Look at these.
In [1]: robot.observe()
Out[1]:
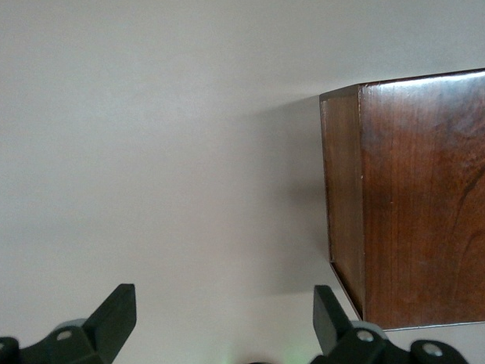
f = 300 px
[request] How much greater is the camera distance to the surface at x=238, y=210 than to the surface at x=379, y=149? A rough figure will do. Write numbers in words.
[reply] twenty-five centimetres
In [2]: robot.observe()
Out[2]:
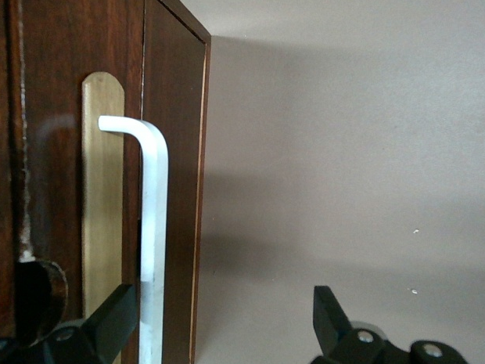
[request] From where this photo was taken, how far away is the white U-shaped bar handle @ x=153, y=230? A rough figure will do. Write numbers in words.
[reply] fifteen centimetres
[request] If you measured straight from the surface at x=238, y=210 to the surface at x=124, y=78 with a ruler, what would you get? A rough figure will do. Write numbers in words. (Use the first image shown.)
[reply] thirty-three centimetres
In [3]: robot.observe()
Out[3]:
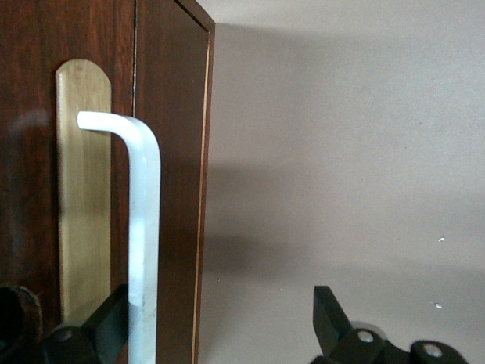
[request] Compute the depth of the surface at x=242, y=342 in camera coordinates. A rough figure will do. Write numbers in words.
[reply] twenty-nine centimetres
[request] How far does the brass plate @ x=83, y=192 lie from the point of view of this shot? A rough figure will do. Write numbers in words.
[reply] thirteen centimetres
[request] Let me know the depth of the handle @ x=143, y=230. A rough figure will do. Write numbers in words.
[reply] twelve centimetres
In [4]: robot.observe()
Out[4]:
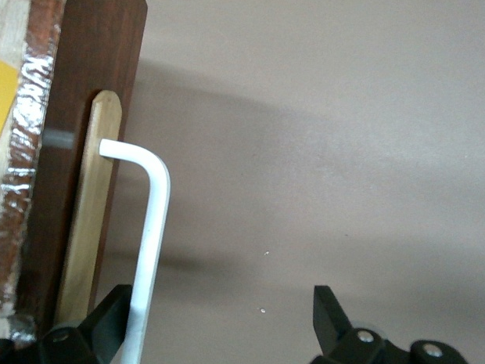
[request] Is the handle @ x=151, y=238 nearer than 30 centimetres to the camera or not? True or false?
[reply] true
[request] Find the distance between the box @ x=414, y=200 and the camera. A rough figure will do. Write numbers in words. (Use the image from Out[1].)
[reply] thirty-eight centimetres
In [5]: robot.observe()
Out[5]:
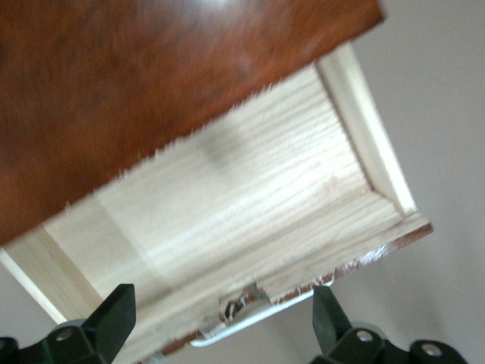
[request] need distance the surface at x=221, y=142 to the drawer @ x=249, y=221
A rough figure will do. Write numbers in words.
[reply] eight centimetres
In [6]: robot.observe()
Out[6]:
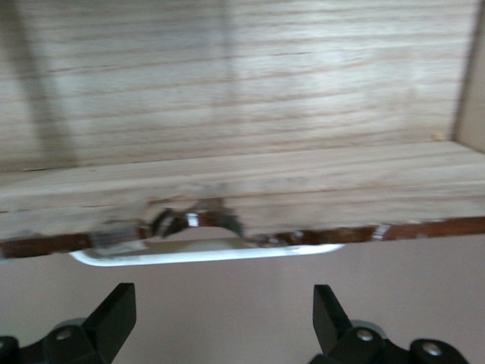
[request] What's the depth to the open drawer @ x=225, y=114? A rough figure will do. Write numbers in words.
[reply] eighteen centimetres
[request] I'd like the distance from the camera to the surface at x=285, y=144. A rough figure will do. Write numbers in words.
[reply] nineteen centimetres
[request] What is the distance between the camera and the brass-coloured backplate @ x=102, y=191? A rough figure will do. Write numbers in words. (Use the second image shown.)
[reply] fifteen centimetres
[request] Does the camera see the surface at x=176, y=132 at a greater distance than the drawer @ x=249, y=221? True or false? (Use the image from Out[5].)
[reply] false
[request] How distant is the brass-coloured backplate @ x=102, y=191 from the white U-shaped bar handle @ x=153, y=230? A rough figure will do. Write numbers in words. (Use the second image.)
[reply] three centimetres
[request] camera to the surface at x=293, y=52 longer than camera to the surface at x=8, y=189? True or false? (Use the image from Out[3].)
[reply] true
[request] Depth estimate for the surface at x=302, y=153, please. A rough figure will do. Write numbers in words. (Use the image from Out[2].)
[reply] twenty-eight centimetres
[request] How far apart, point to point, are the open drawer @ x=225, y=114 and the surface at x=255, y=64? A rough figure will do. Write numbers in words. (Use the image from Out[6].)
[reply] three centimetres
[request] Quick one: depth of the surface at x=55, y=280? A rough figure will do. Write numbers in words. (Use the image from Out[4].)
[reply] twelve centimetres
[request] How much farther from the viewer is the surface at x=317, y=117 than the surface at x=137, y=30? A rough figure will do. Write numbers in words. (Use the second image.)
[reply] nine centimetres
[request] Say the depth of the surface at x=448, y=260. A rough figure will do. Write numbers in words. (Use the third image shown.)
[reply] twenty-three centimetres
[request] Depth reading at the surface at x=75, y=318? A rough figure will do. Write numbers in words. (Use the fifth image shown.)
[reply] twenty-eight centimetres
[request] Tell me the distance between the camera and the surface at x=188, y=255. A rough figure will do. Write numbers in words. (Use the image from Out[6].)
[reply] sixteen centimetres
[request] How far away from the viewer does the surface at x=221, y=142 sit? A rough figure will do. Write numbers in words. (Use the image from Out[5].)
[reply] twenty-nine centimetres
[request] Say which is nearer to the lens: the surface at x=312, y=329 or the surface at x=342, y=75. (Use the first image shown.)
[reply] the surface at x=342, y=75
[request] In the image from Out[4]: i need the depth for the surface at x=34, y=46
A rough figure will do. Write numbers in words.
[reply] ten centimetres
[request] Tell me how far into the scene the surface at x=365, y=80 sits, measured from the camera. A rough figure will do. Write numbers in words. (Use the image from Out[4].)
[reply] twenty-eight centimetres
